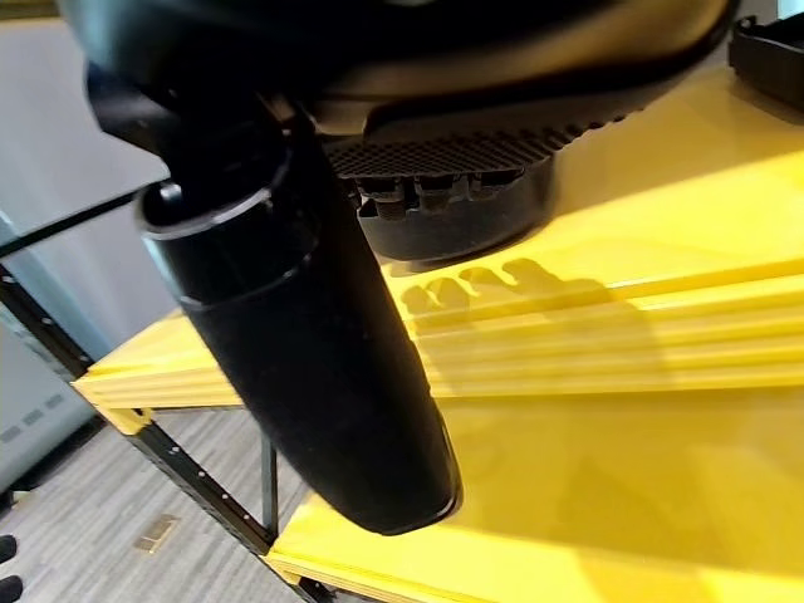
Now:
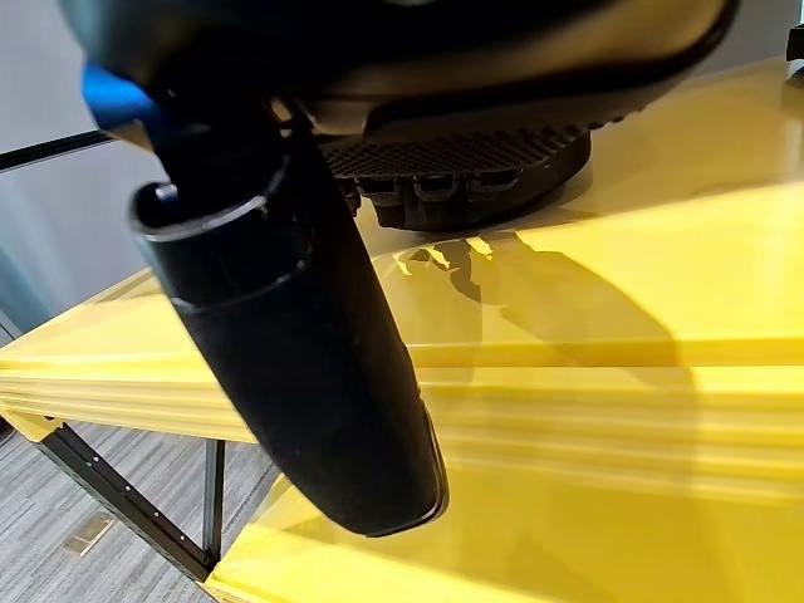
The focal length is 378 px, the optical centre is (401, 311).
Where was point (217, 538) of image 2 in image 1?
[275, 518]
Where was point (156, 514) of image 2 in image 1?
[225, 496]
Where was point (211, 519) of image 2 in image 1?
[269, 503]
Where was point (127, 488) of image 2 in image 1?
[201, 473]
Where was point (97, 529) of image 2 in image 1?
[162, 529]
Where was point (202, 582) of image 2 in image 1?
[265, 555]
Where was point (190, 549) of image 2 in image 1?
[254, 527]
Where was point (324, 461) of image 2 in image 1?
on the gripper
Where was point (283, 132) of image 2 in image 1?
on the gripper
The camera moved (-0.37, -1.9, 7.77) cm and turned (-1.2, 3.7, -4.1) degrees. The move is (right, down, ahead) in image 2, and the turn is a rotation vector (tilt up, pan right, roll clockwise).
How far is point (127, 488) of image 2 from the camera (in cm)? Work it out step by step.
Match in image 1: (201, 473)
Lens distortion: small
Corrected for the turn = (201, 473) rotated by (1.2, -3.7, 4.1) degrees = (159, 454)
Disparity in y = 454 − 488 = -34 px
Pixels from centre = 454 − 311 = 143 px
Depth = (focal length × move down − pixels from centre × move ahead) / disparity = (378 × (-1.9) − 143 × 7.77) / (-34) = (-718.2 − 1111.11) / (-34) = -1829.31 / (-34) = 53.8 cm
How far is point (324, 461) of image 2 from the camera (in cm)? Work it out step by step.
Match in image 1: it moves with the camera, so can't triangulate
Depth by eye ≈ 6.7 cm
